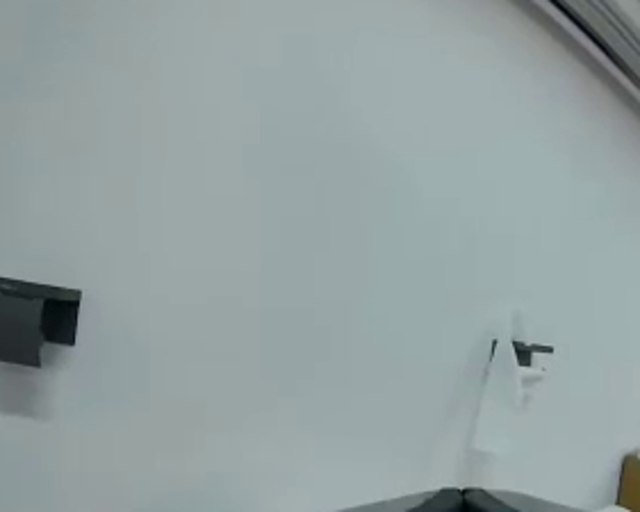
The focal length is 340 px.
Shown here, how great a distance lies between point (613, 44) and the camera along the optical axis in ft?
4.060

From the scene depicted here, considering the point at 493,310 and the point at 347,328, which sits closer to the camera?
the point at 347,328

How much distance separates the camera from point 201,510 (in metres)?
0.634

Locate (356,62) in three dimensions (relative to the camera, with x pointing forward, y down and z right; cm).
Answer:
(90.6, -51.7, 6.7)

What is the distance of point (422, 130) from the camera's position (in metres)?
0.921

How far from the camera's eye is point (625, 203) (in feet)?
3.864

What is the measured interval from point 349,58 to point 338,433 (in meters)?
0.936

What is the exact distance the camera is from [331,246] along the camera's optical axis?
0.803m

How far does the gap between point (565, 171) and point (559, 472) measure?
1.152m

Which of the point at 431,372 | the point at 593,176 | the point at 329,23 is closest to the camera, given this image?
the point at 431,372

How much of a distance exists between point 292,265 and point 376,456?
0.484 meters

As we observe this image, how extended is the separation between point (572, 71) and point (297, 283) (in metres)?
1.514

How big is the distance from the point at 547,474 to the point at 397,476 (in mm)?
607

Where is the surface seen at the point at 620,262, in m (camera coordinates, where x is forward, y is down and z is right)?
(1.097, -0.024, 1.250)

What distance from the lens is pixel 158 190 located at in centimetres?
74.0

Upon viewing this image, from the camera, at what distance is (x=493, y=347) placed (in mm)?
859

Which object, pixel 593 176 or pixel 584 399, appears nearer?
pixel 584 399

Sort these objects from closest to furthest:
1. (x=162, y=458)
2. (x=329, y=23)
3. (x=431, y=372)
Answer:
(x=162, y=458) < (x=431, y=372) < (x=329, y=23)

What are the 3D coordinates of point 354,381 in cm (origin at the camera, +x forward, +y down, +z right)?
(75.6, 28.1, 6.6)

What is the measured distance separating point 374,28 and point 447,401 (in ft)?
3.492

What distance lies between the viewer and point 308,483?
688 millimetres

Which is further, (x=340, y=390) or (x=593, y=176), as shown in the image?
(x=593, y=176)

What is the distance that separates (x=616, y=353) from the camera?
1.006 meters
